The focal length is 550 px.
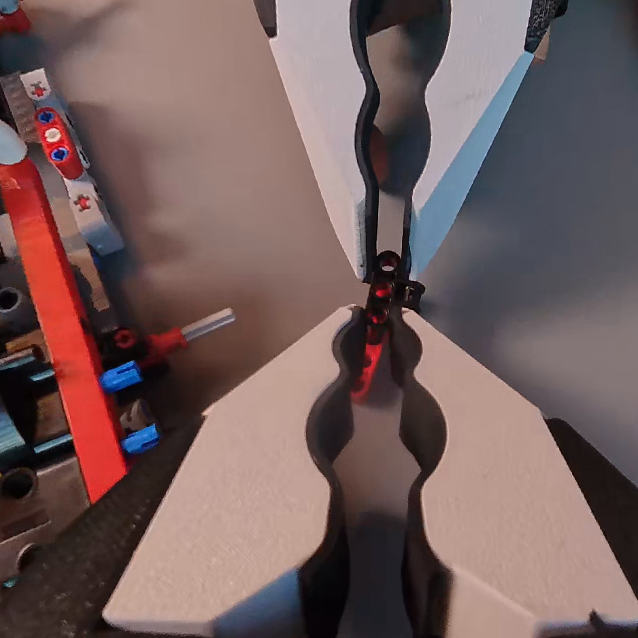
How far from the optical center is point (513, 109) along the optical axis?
207 millimetres

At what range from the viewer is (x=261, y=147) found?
0.208 metres

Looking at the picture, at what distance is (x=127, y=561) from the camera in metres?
0.071

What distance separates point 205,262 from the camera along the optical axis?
19.0cm

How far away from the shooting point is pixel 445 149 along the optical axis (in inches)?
5.45

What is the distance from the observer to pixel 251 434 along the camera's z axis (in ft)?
0.302

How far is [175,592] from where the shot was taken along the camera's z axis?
0.219ft
